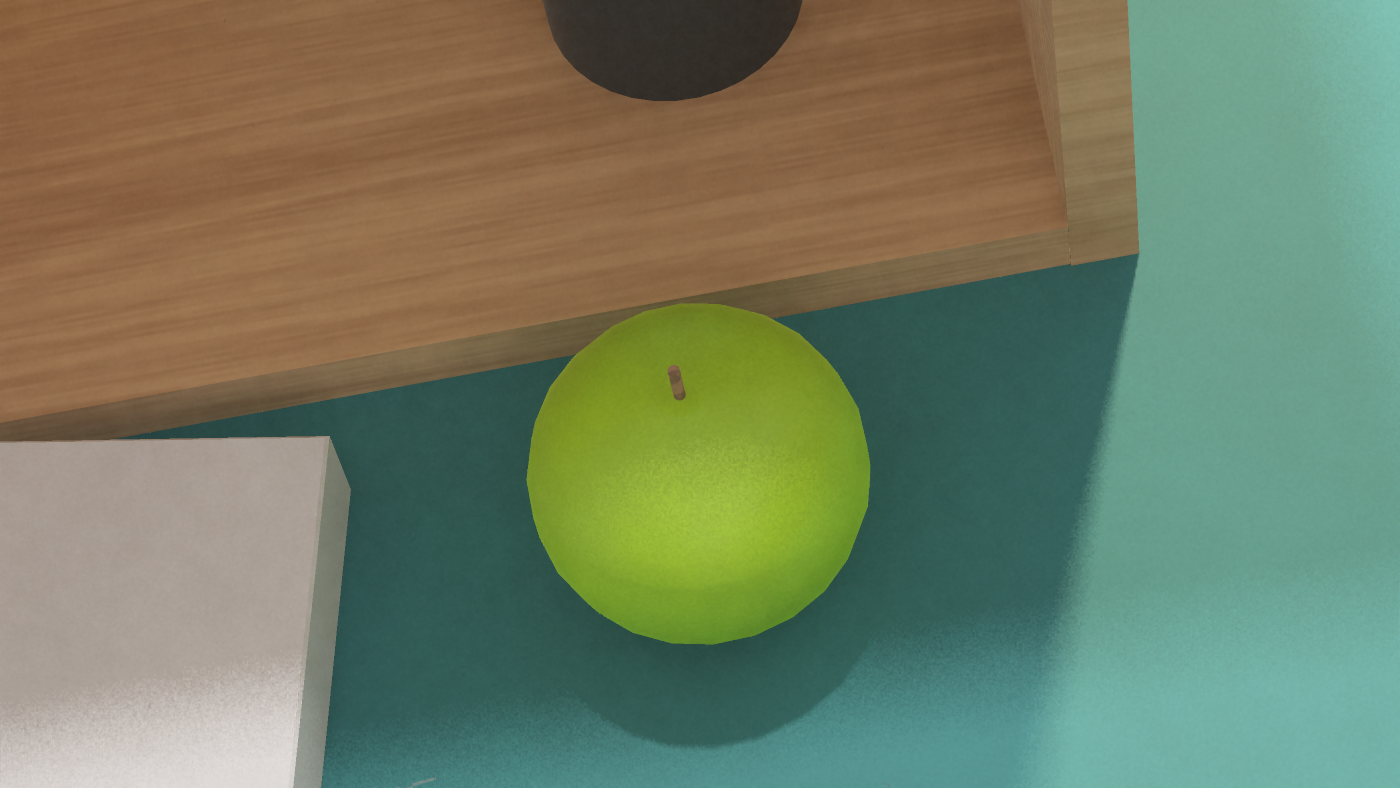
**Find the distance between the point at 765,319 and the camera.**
0.858 m

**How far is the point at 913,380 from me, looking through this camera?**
0.908 m

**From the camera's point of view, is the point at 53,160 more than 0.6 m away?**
yep

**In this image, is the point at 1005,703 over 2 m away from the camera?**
nope

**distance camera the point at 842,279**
0.910 m

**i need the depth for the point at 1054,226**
0.905 m

